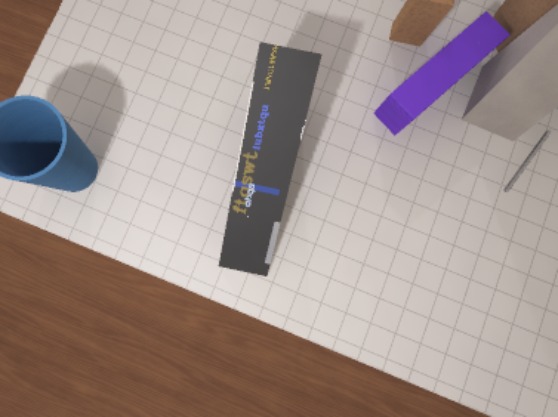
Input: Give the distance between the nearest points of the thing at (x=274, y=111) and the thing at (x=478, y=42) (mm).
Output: 72
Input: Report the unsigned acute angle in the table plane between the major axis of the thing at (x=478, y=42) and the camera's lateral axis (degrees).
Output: 42
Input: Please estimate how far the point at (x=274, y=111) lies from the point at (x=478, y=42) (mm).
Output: 205
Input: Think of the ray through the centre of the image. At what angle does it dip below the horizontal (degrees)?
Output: 81
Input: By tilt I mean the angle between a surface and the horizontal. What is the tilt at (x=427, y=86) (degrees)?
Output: 0
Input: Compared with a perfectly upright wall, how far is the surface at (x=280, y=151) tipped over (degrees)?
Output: 57
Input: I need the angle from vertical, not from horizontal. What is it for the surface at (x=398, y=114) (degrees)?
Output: 1
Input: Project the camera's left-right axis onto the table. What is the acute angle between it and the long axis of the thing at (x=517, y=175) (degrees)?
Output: 52
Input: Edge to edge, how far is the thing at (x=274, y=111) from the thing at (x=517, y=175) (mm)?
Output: 206
